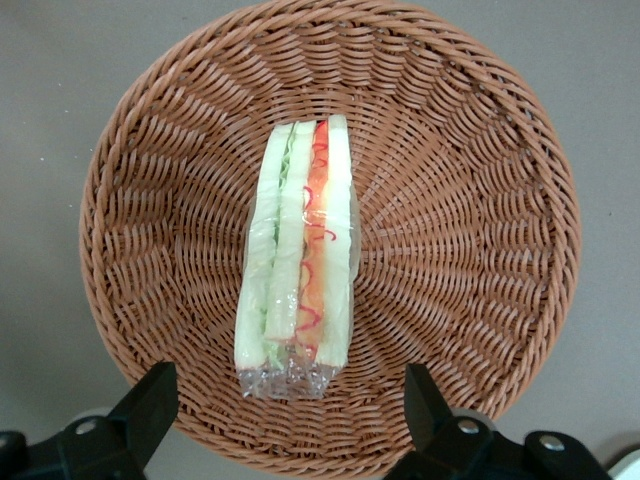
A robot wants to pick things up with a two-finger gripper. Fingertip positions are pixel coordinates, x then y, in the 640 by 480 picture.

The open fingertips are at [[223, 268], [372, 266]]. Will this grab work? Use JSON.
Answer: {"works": true}

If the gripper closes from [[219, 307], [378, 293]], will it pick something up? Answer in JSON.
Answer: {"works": true}

